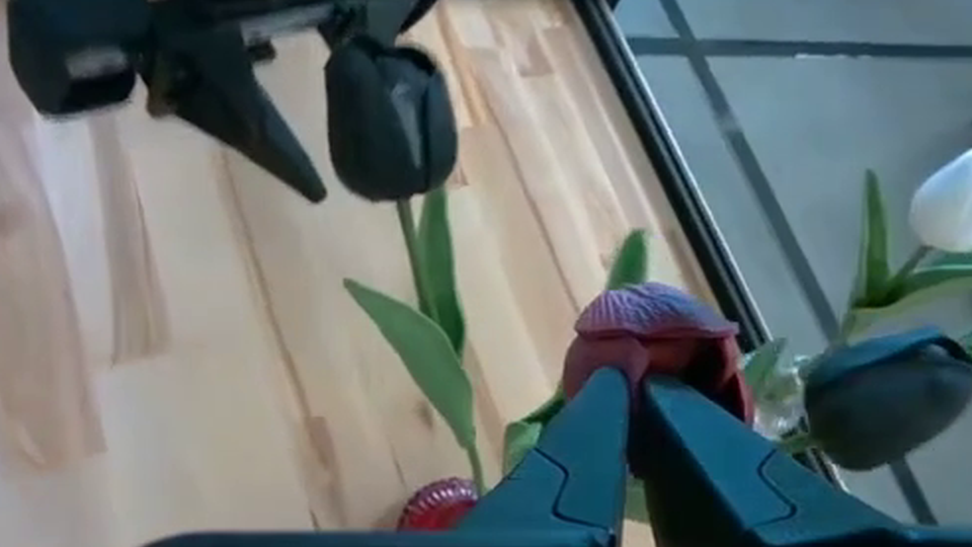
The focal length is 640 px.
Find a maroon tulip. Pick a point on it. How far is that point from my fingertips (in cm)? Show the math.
Where the fingertips would meet: pixel (644, 400), depth ≈ 10.9 cm
Maroon tulip: pixel (650, 330), depth ≈ 10.8 cm
Ahead = object depth − fingertip depth = 10.8 − 10.9 = -0.1 cm
Right of the fingertips ≈ 0.1 cm
Down from the fingertips ≈ -1.2 cm
Distance = √(ahead² + right² + down²) = √((-0.1)² + 0.1² + (-1.2)²) = 1.2 cm
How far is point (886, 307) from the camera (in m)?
0.31
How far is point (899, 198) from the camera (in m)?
2.23
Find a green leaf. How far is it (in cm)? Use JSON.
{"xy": [413, 334], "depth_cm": 22.2}
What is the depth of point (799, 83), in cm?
224.7
